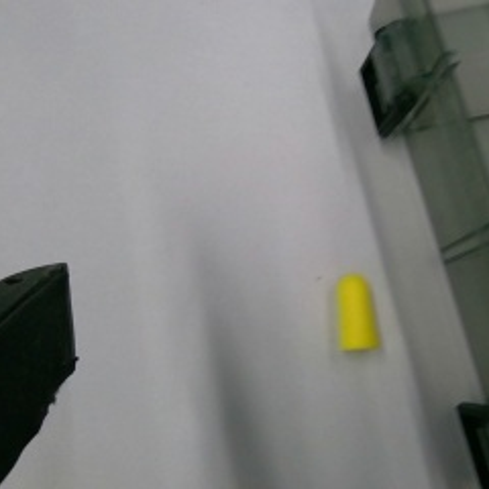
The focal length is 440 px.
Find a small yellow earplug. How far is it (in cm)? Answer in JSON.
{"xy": [357, 312], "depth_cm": 13.9}
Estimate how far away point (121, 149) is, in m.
0.16
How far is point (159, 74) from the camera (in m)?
0.17
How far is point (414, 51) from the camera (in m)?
0.13
